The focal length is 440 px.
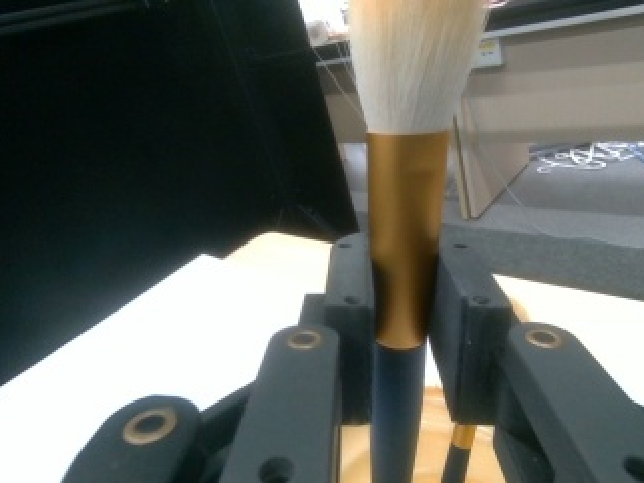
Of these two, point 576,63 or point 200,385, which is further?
point 576,63

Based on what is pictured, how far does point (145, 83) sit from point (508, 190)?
4.584ft

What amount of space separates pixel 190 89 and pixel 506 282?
114.6 centimetres

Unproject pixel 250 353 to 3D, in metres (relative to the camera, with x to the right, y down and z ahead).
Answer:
(-0.060, 0.095, 0.378)

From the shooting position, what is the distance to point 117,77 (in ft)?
3.788

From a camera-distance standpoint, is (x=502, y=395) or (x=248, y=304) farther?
(x=248, y=304)

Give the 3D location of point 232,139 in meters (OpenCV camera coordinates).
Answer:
(-0.272, -0.313, 1.372)

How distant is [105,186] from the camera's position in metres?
1.156

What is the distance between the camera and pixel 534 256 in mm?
1393

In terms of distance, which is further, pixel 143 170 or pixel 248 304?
pixel 143 170

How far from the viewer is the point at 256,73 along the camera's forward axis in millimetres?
1287

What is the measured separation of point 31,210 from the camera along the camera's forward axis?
3.464 ft

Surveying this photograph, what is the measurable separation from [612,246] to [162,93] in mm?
1419

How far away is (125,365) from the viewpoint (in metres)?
0.416

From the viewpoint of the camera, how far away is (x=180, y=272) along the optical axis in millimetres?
549

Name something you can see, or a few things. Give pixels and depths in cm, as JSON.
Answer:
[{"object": "brush", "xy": [405, 250], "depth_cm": 9.0}]

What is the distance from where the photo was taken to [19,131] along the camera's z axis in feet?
3.374

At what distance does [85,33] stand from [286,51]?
487 mm
